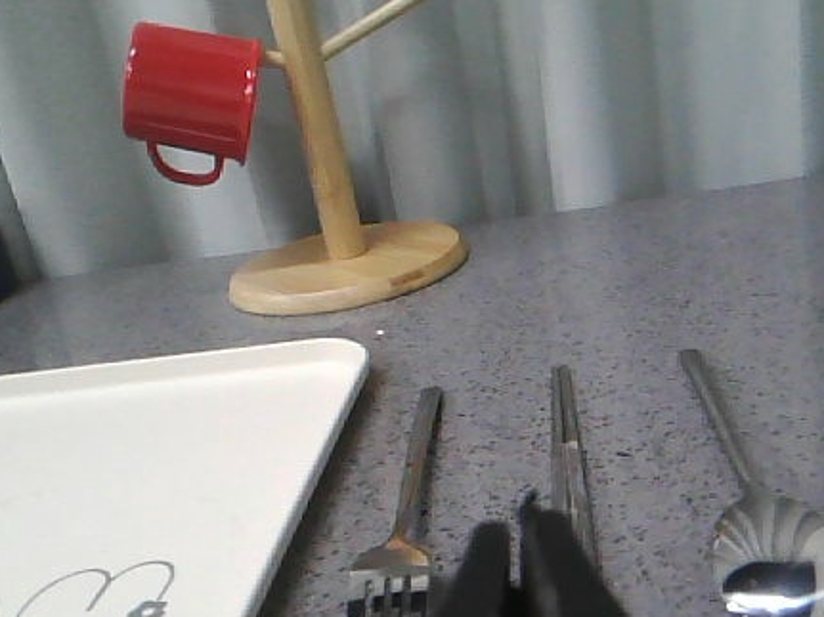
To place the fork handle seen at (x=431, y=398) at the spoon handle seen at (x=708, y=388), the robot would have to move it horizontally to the right in the image.
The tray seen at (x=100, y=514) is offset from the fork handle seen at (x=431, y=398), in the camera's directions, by 11.9 centimetres to the left, 3.9 centimetres down and 5.2 centimetres back.
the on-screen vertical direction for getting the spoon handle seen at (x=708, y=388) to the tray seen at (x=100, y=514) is down
